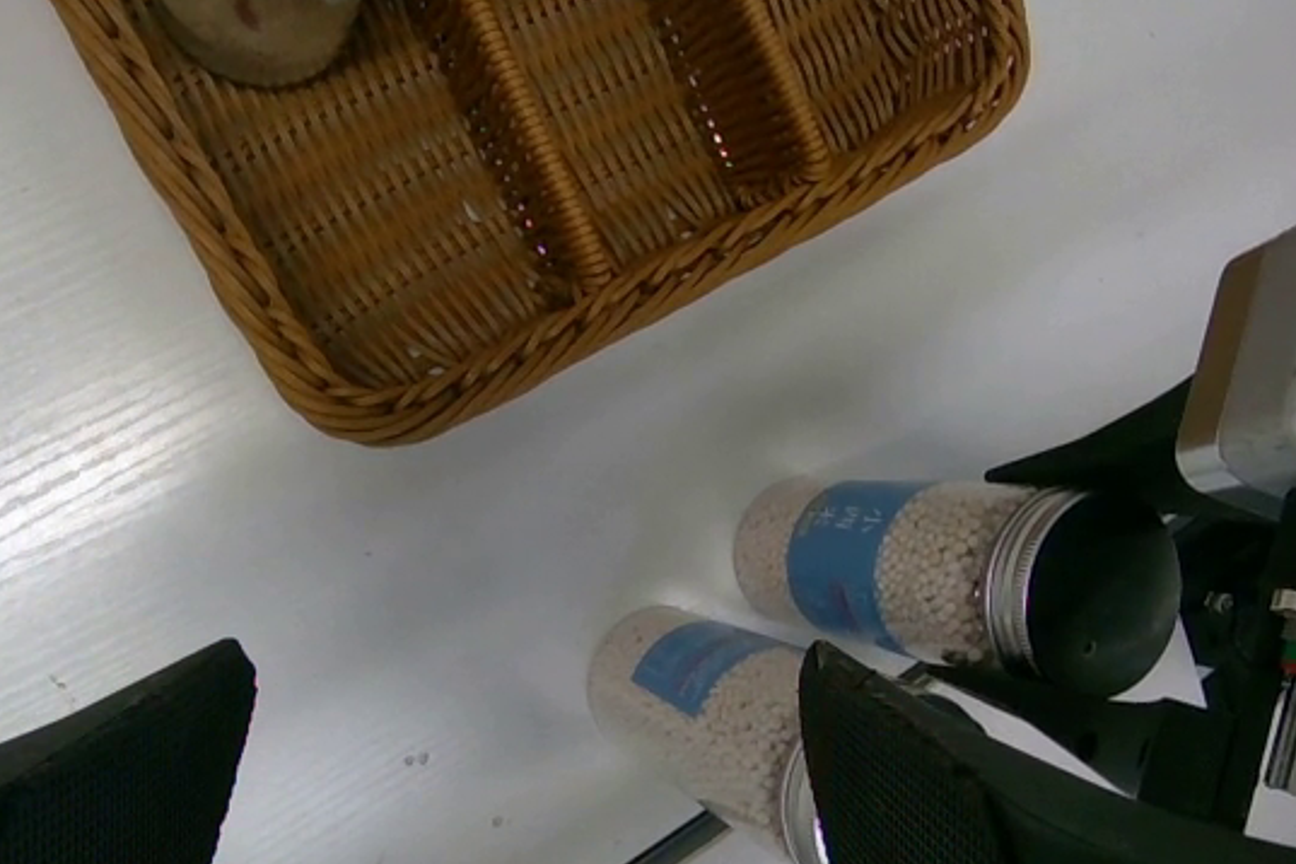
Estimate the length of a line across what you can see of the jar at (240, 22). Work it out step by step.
Actual size ≈ 5.4 cm
Edges: (165, 22), (351, 22)
Size in pixels = 351 − 165 = 186 px
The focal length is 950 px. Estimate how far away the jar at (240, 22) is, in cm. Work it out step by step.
Distance from the camera = focal length × actual size ÷ size in pixels = 950 × 5.4 ÷ 186 = 27.6 cm
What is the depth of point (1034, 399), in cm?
42.7
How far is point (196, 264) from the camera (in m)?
0.306
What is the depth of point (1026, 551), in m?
0.249
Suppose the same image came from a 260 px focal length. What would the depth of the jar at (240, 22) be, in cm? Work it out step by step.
Distance from the camera = focal length × actual size ÷ size in pixels = 260 × 5.4 ÷ 186 = 7.5 cm
